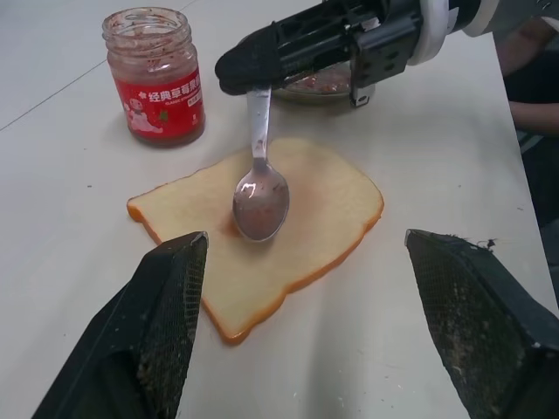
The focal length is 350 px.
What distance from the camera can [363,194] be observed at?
0.717ft

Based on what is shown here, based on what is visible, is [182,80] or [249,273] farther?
[182,80]

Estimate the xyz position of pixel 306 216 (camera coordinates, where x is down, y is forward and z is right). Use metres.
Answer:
(0.003, 0.203, 0.016)

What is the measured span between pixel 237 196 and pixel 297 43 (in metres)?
0.081

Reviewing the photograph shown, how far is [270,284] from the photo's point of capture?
6.79 inches

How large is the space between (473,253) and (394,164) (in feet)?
0.621

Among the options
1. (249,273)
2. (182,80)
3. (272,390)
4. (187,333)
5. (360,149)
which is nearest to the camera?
(187,333)

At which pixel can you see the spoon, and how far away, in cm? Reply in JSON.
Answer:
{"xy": [258, 188], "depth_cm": 17.1}

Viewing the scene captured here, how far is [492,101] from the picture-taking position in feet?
1.072

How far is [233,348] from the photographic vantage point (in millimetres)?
160

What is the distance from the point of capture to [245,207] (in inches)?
6.71

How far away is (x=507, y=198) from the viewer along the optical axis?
0.240 meters

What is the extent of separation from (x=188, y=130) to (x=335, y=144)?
11.1cm

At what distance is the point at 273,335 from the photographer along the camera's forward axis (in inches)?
6.53

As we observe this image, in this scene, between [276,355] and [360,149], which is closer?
[276,355]

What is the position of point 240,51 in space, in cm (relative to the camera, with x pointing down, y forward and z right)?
(-8.3, 17.8, -2.0)

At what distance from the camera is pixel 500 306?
6.3 centimetres
